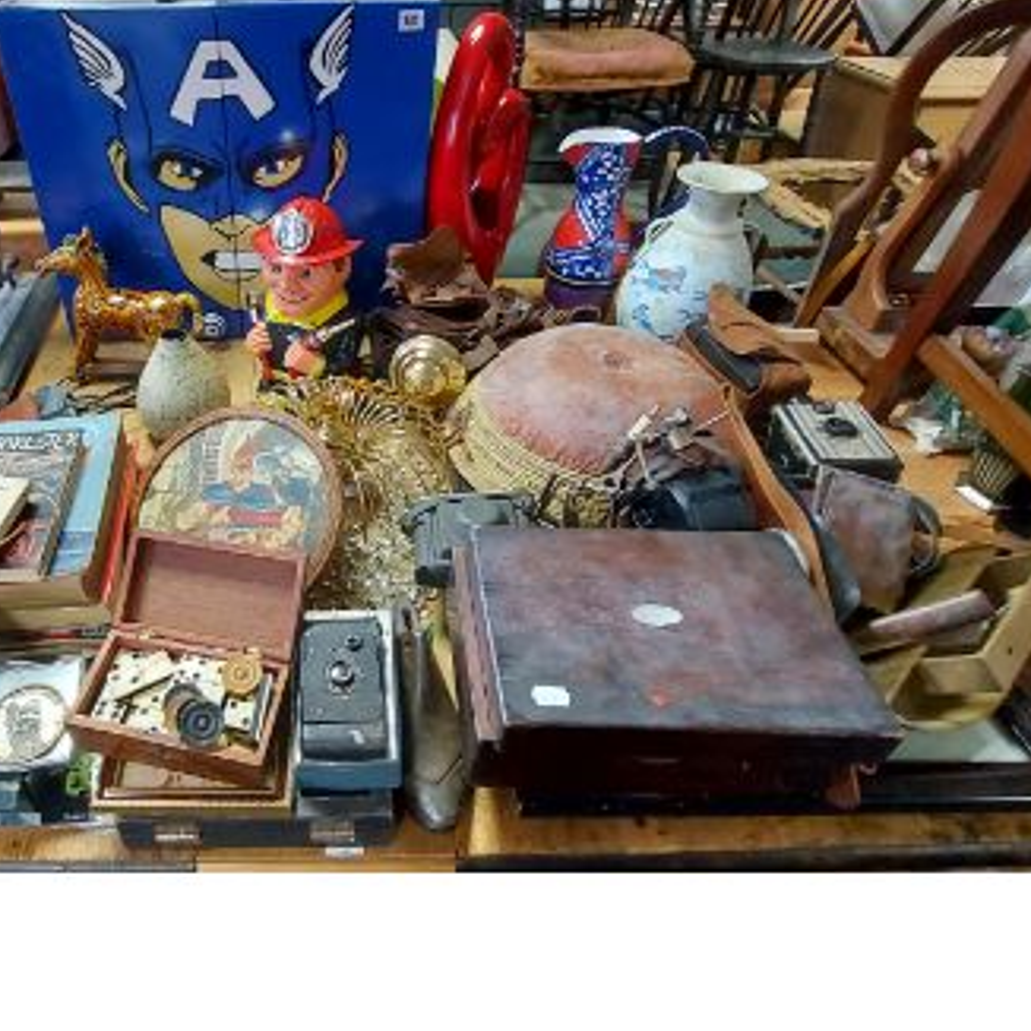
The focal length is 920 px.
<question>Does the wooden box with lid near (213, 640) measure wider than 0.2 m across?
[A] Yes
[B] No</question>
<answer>B</answer>
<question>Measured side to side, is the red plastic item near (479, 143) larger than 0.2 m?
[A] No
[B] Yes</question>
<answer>A</answer>
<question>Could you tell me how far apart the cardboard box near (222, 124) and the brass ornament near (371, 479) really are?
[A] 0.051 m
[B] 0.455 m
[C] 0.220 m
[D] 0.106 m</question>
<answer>B</answer>
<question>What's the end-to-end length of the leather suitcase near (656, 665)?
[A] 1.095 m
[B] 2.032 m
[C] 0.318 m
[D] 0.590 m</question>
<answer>C</answer>
